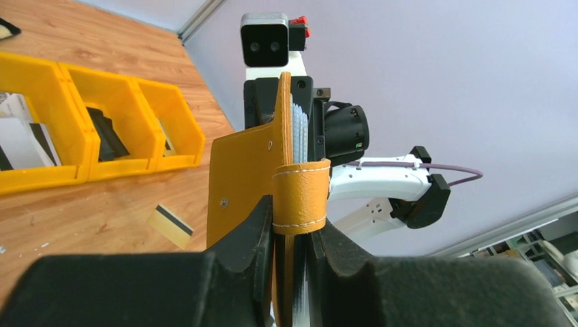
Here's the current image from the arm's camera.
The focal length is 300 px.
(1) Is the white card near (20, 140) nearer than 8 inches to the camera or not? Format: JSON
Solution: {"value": false}
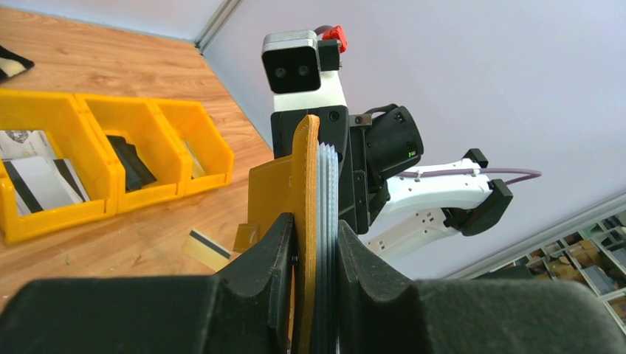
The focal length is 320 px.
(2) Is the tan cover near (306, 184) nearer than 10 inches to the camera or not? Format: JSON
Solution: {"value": true}
